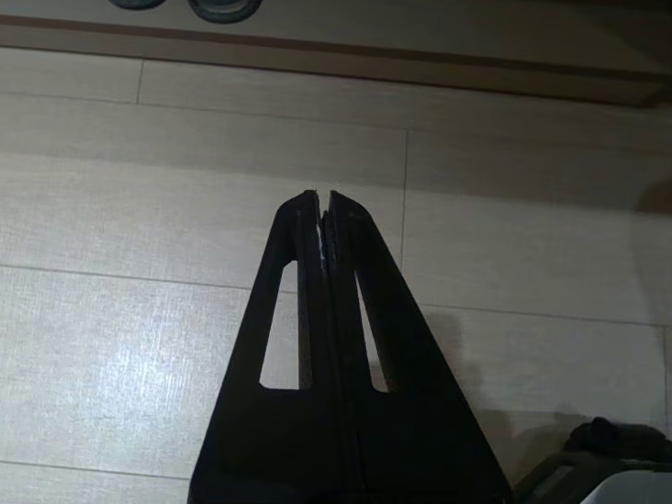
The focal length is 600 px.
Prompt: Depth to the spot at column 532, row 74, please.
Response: Roughly 65.7cm.

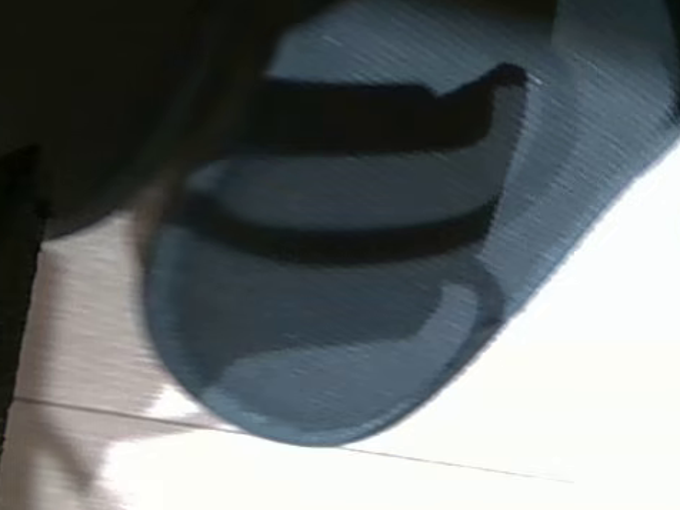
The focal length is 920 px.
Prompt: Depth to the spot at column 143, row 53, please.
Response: Roughly 17.5cm.

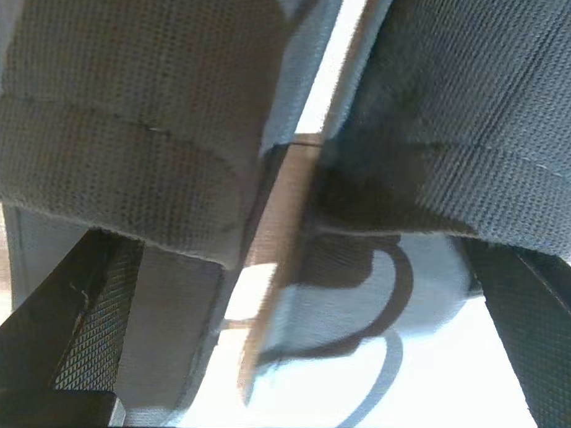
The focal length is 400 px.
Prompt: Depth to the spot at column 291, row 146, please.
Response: Roughly 14.8cm.

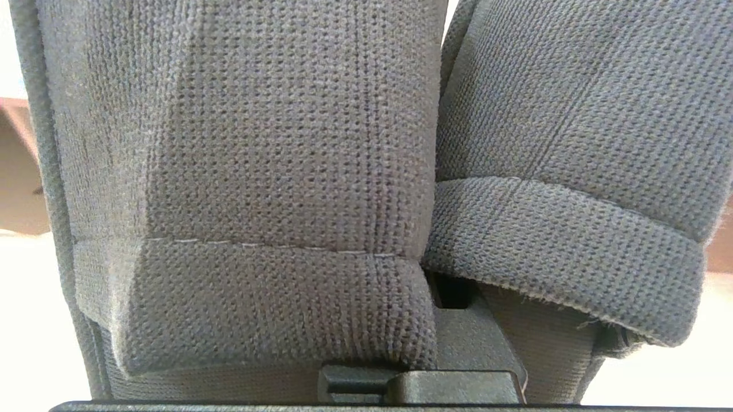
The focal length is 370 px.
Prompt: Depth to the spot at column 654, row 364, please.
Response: Roughly 78.3cm.

